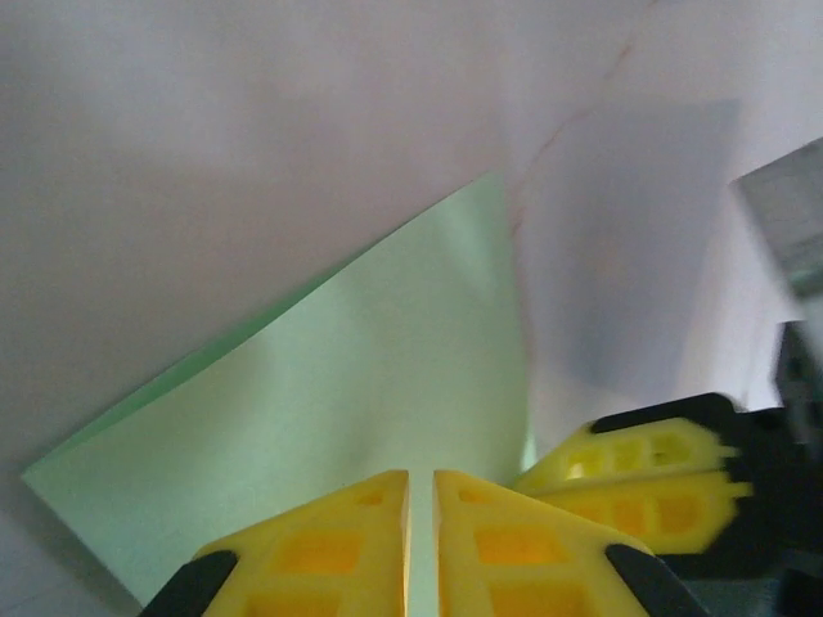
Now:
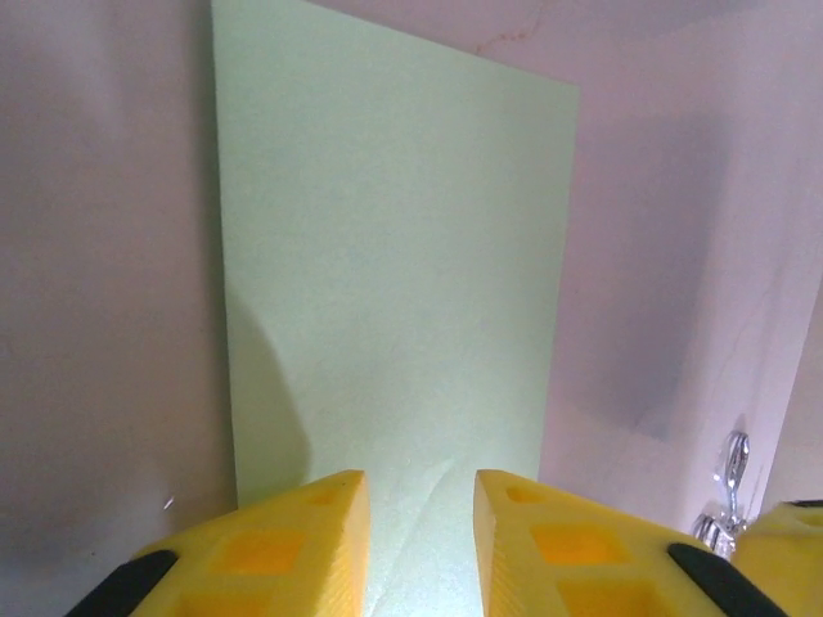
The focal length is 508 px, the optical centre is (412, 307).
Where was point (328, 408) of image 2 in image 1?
[447, 420]
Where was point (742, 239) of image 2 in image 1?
[750, 237]
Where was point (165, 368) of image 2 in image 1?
[355, 404]
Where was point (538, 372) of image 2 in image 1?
[585, 375]
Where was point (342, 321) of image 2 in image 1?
[459, 355]
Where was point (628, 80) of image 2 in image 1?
[664, 125]
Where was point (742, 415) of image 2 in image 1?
[743, 391]
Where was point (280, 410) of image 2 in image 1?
[418, 425]
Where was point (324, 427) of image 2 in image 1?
[443, 434]
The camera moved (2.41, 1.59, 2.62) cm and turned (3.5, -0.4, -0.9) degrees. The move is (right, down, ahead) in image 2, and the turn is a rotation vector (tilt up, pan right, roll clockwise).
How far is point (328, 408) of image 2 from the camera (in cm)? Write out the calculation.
In image 1: (447, 420)
Lens distortion: small
Without the rotation = (447, 420) rotated by (-3.5, 0.4, 0.9) degrees = (449, 454)
Disparity in x = 449 − 328 = 121 px
Pixels from centre = 449 − 412 = 37 px
Depth = (focal length × move right − pixels from centre × move ahead) / disparity = (508 × 2.41 − 37 × 2.62) / 121 = (1224.28 − 96.94) / 121 = 1127.34 / 121 = 9.3 cm
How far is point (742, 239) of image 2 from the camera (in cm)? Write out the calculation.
In image 1: (750, 237)
Lens distortion: small
Without the rotation = (750, 237) rotated by (-3.5, 0.4, 0.9) degrees = (754, 273)
Disparity in y = 273 − 239 = 34 px
Pixels from centre = 273 − 307 = -34 px
Depth = (focal length × move down − pixels from centre × move ahead) / disparity = (508 × 1.59 − (-34) × 2.62) / 34 = (807.72 − (-89.08)) / 34 = 896.8 / 34 = 26.4 cm
